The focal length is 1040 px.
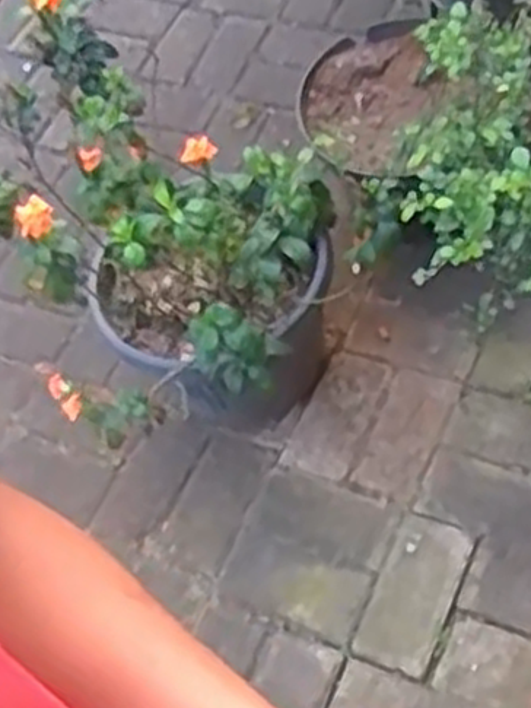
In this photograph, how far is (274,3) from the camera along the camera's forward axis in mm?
2069

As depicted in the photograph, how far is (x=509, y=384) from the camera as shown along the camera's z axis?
1.511 m

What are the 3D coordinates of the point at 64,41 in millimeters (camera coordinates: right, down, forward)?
(-235, -370, 1250)

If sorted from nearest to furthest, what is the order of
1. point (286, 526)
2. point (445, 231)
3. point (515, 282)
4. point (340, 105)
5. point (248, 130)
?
point (445, 231)
point (515, 282)
point (286, 526)
point (340, 105)
point (248, 130)

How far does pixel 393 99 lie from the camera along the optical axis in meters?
1.596

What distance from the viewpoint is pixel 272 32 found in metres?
2.034

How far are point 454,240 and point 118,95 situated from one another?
35.8cm

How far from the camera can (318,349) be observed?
1.611m

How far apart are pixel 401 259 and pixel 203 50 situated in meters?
0.684

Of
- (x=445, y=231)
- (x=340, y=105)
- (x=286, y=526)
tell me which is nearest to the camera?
(x=445, y=231)

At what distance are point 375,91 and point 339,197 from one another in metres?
0.251

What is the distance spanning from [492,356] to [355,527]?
33.6 centimetres

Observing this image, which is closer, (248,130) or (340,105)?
(340,105)

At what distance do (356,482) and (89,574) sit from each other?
3.538 feet

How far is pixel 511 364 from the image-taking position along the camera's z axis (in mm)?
1526

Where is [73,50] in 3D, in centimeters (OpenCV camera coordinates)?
(-22.6, -36.0, 125.1)

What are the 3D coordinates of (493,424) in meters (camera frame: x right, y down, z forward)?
(0.331, 0.101, 1.478)

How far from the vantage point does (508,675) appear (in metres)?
1.288

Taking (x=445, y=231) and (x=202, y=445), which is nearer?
(x=445, y=231)

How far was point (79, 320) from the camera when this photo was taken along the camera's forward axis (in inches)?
69.48

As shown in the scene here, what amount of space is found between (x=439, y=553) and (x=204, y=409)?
1.374ft

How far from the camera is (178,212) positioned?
104.1cm
